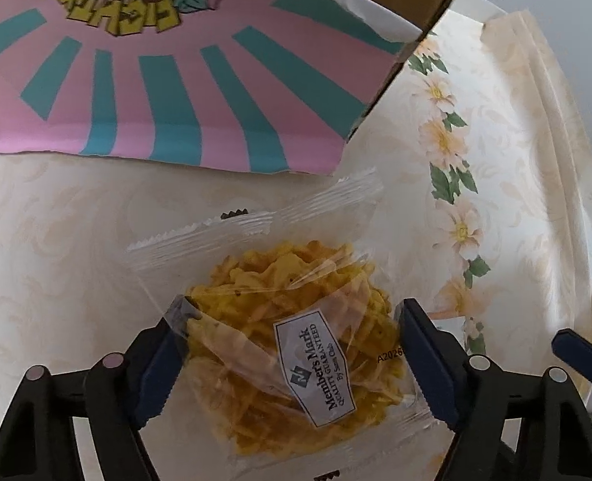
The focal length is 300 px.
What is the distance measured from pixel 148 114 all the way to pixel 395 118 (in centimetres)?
13.1

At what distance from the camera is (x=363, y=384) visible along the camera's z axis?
103mm

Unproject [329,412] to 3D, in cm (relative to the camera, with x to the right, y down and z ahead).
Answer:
(1.2, 6.3, 9.8)

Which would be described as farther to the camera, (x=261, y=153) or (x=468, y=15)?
(x=468, y=15)

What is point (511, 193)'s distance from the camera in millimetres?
165

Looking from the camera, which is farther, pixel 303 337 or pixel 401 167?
pixel 401 167

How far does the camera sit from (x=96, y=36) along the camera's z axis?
0.058m

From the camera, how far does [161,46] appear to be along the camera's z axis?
0.068 metres

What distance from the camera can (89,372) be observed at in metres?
0.065

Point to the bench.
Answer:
[28, 265]

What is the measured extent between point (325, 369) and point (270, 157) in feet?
0.288

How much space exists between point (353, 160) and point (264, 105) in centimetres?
6.3

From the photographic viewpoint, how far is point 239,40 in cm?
6.8

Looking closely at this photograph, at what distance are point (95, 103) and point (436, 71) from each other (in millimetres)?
214

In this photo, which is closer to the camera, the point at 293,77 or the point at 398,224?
the point at 293,77

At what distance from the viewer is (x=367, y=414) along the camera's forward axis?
102 millimetres

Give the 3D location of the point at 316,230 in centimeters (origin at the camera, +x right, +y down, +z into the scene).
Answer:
(0.9, -0.4, 13.3)

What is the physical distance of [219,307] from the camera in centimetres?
10.0

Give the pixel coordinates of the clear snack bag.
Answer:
[298, 352]

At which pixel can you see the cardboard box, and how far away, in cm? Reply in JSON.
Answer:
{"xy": [180, 84], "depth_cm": 8.6}
